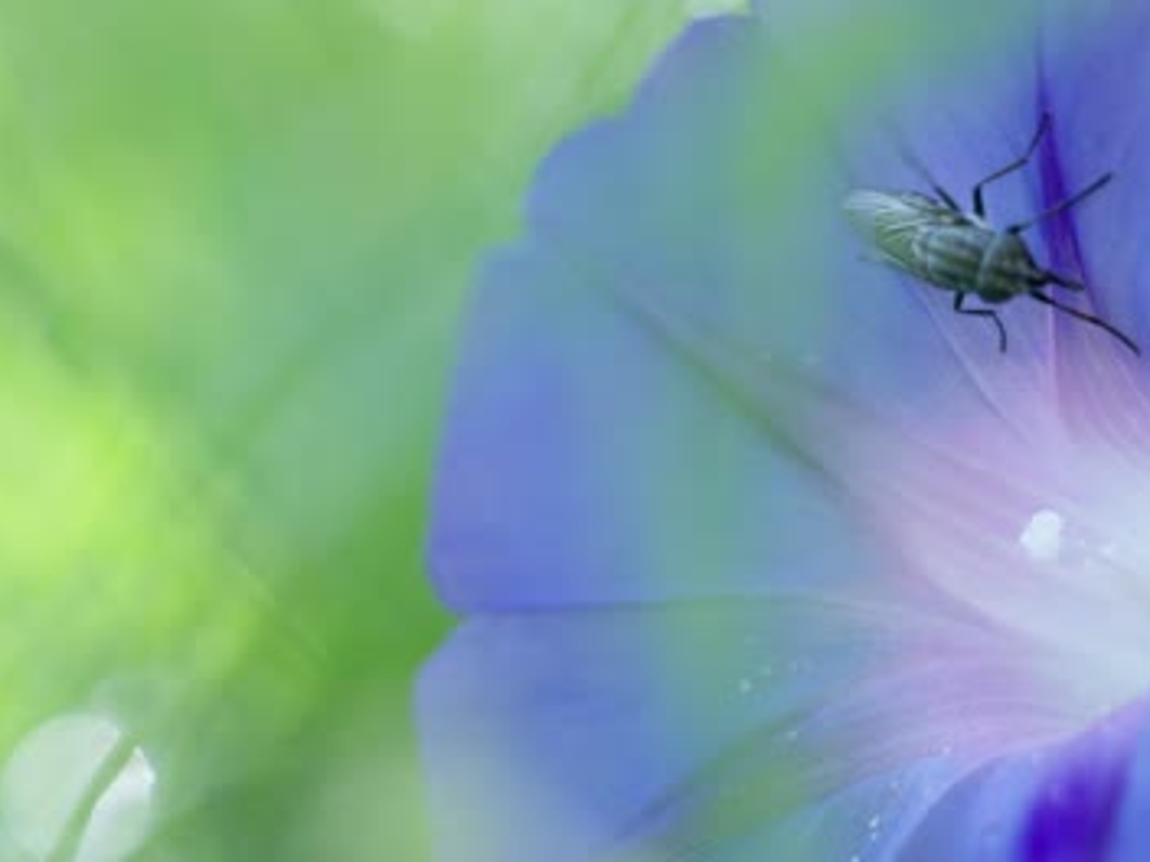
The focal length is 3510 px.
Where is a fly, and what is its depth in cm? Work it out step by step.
Location: (968, 246)
Opposite edges: (844, 204), (1138, 347)
Span in the image = √((1138 − 844)² + (347 − 204)²) = 327 px
True span ≈ 1.3 cm
Distance = focal length × true span ÷ span in the image = 3510 × 1.3 ÷ 327 = 14.0 cm
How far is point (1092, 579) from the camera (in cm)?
14.7
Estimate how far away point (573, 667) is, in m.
0.149
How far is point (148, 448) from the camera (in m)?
0.163
